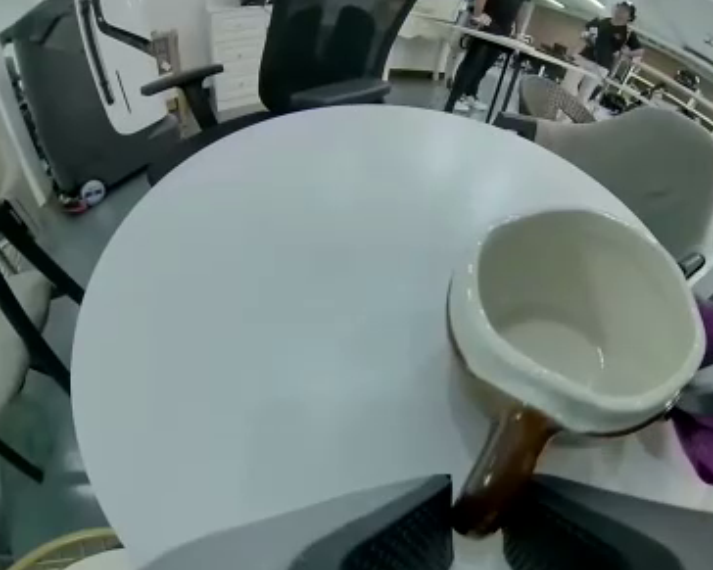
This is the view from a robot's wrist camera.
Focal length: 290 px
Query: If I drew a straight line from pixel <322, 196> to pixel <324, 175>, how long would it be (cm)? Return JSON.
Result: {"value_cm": 3.1}
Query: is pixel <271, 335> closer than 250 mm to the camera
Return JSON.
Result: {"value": true}
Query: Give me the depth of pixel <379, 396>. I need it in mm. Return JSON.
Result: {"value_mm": 142}
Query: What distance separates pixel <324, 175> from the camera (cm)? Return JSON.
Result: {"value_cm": 26.5}
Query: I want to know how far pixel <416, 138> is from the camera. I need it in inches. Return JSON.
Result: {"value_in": 12.6}
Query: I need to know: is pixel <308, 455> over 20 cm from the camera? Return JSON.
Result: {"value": false}
